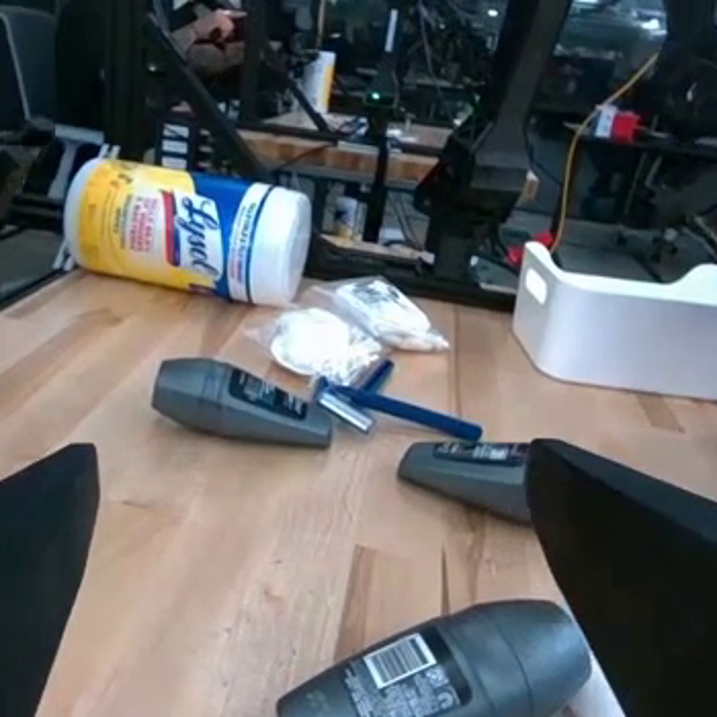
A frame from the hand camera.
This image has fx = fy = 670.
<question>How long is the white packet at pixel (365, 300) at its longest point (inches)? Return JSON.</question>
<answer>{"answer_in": 4.5}</answer>
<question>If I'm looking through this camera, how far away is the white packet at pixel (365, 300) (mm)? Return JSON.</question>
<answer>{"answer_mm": 554}</answer>
